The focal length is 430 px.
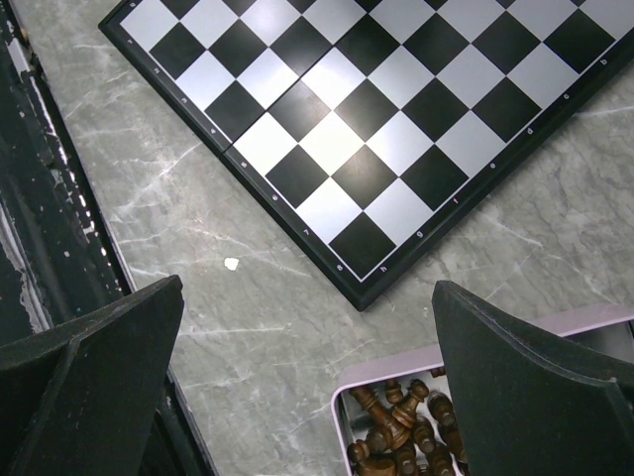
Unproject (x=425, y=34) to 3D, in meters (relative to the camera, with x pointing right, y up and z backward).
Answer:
(0.072, 0.135, -0.282)

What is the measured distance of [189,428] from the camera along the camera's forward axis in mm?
302

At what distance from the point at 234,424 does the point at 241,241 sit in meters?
0.127

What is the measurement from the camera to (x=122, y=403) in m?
0.106

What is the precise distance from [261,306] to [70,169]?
18.2 centimetres

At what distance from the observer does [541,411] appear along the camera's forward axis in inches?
2.94

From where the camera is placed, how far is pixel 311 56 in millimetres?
291

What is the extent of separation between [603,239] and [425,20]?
7.26 inches

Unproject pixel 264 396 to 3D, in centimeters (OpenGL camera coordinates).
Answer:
(-3.6, -10.9, -29.6)

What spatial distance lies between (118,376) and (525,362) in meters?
0.091

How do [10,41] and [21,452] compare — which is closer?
[21,452]

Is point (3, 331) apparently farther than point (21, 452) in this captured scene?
Yes

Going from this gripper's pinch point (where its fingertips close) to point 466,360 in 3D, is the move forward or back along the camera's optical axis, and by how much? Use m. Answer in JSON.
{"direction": "back", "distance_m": 0.035}

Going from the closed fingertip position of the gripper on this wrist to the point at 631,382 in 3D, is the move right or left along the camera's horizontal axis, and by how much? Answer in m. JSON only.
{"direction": "right", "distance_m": 0.048}

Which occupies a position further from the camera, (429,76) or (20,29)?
(20,29)

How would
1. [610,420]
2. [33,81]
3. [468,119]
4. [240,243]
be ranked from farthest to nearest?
[33,81]
[240,243]
[468,119]
[610,420]

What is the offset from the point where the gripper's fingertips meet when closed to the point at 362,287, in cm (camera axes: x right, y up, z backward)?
(3.3, -1.3, -12.7)

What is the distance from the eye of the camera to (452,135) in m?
0.275

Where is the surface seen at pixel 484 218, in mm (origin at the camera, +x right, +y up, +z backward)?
(112, 13, -285)

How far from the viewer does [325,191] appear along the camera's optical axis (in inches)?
11.16

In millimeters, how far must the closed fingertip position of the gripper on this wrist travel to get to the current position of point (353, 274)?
131

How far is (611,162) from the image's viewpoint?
276 mm

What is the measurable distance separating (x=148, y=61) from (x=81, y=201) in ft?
0.378

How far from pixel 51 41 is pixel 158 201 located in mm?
162

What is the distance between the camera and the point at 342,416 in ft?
0.908

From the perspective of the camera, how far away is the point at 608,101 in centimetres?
27.9

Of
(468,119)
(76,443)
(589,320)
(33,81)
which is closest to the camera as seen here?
(76,443)
